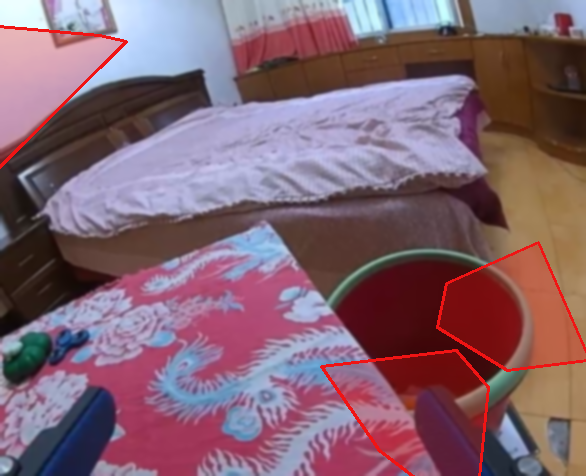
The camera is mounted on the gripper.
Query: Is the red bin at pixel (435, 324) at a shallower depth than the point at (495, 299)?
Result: No
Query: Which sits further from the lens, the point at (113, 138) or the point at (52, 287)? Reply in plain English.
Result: When the point at (52, 287) and the point at (113, 138) are compared by camera distance, the farther is the point at (113, 138).
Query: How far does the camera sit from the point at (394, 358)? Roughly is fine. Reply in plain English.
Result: The distance from the camera to the point at (394, 358) is 0.5 metres.
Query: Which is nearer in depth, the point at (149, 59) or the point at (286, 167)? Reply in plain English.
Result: When the point at (149, 59) and the point at (286, 167) are compared by distance to the camera, the closer is the point at (286, 167).
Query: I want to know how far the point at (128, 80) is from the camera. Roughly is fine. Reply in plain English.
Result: From the look of it, the point at (128, 80) is 2.4 metres from the camera.
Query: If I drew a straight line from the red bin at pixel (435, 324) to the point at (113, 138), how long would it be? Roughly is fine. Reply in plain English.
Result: A straight line from the red bin at pixel (435, 324) to the point at (113, 138) would be 2.4 metres long.
